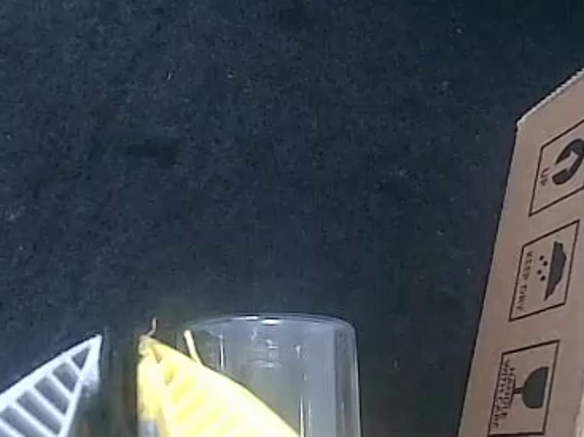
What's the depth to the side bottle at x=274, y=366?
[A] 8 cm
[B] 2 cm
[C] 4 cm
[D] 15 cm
D
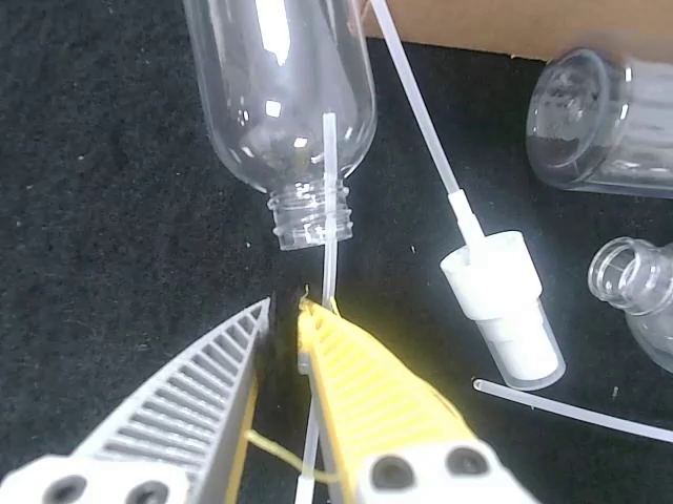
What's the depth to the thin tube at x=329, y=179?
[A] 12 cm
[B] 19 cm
A
